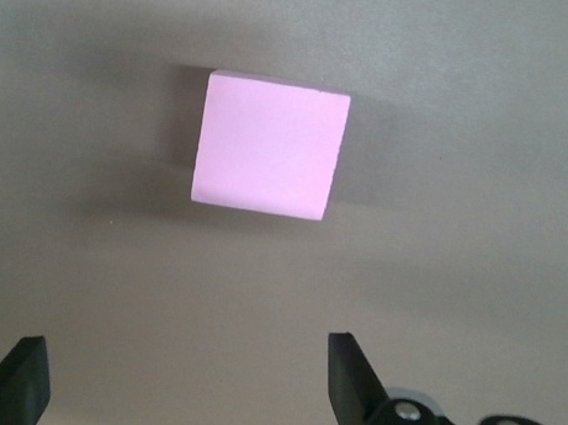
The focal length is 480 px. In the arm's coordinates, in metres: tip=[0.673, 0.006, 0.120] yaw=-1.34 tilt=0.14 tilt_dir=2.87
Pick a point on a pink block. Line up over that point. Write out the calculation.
Pink block: at (271, 131)
Going straight down, the gripper lands at: (214, 217)
Gap right in the image ≈ 0.030 m
Gap up in the image ≈ 0.062 m
Image right, in the arm's axes = (cos(yaw), sin(yaw)) = (cos(-1.34), sin(-1.34)) = (0.229, -0.973)
Image up, in the arm's axes = (-sin(yaw), cos(yaw)) = (0.973, 0.229)
Move = gap right · image right + gap up · image up = 0.030 · (0.229, -0.973) + 0.062 · (0.973, 0.229) = (0.067, -0.015) m
Goal = tip + move = (0.673, 0.006) + (0.067, -0.015) = (0.740, -0.009) m
Length of the move = √(0.067² + (-0.015)²) = 0.069 m
Lined up before moving (within 0.02 m)? 0.069 ≥ 0.02, so no
